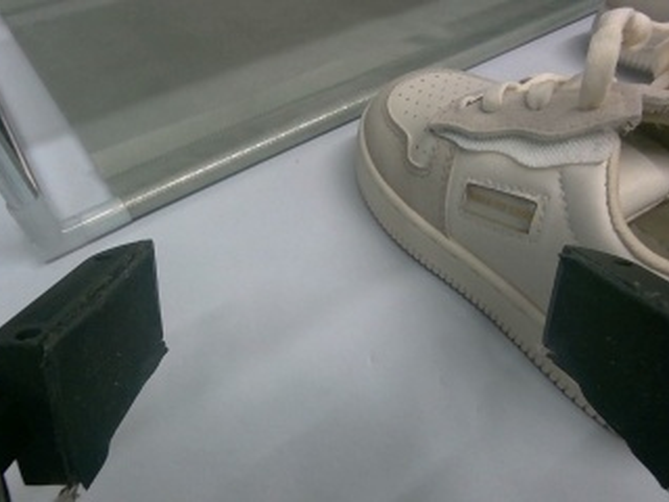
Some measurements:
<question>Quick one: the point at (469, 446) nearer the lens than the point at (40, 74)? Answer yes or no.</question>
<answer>Yes</answer>
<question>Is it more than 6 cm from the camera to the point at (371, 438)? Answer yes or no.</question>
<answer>Yes</answer>
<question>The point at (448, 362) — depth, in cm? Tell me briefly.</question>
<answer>Maybe 14.3 cm.</answer>
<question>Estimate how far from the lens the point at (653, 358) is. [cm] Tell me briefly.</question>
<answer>The camera is 7.1 cm from the point at (653, 358).</answer>
